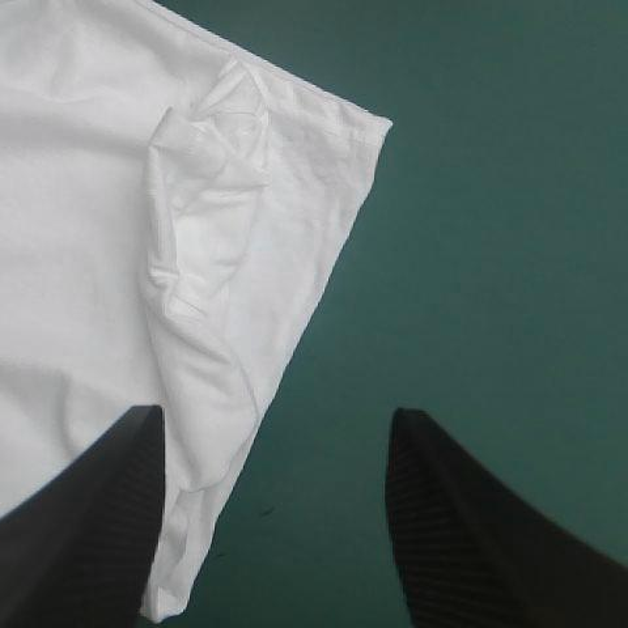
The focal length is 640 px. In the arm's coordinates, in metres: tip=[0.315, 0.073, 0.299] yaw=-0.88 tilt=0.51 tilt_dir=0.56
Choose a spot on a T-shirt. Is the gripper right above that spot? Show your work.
T-shirt: pixel (107, 203)
Spot straight below the gripper: (242, 406)
Gap right in the picture ≈ -0.071 m
Gap up in the picture ≈ 0.102 m
Picture right, in the arm's axes = (cos(yaw), sin(yaw)) = (cos(-0.88), sin(-0.88)) = (0.637, -0.771)
Picture up, in the arm's axes = (-sin(yaw), cos(yaw)) = (0.771, 0.637)
Move = gap right × picture right + gap up × picture up = -0.071 × (0.637, -0.771) + 0.102 × (0.771, 0.637) = (0.033, 0.120) m
Target = tip + move = (0.315, 0.073) + (0.033, 0.120) = (0.348, 0.193) m
Length of the move = √(0.033² + 0.120²) = 0.124 m
Lined up (within 0.02 m)? 0.124 ≥ 0.02, so no
